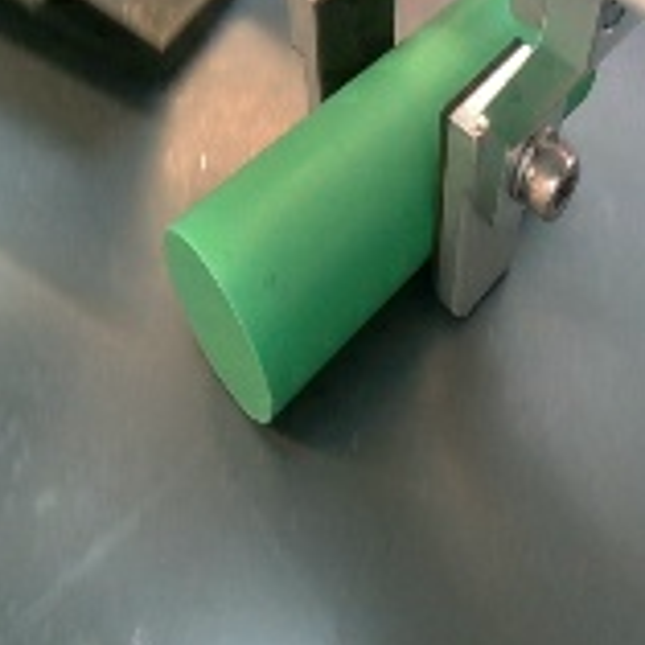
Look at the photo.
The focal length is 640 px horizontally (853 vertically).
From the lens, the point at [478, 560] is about 11.3 cm away.
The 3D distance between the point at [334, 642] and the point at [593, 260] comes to 8.6 cm.
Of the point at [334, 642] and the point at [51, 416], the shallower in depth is the point at [334, 642].
